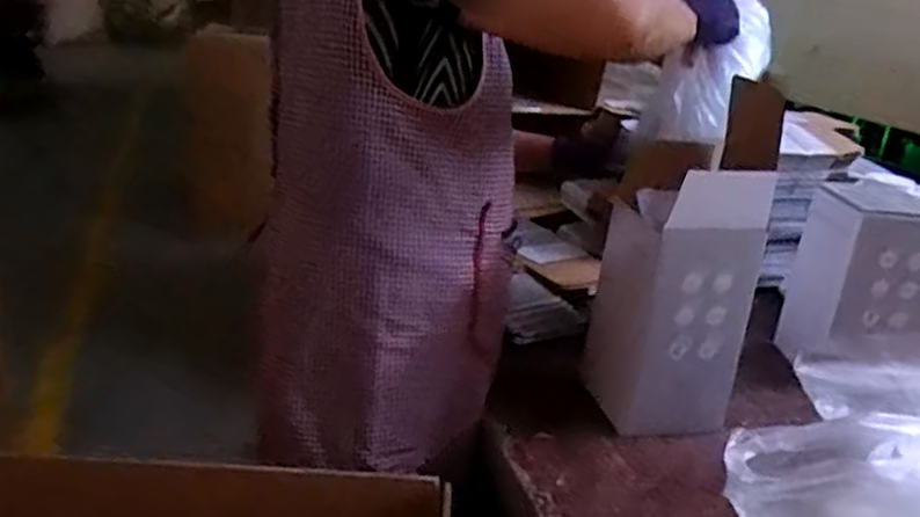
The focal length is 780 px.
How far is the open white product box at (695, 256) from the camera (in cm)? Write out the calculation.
Opposite edges: (736, 79), (666, 435)
Physical size ≈ 40.4 cm
Size in the image = √((736 - 666)² + (435 - 79)²) = 363 px
Distance = focal length · physical size / size in the image = 780 · 40.4 / 363 = 86.8 cm
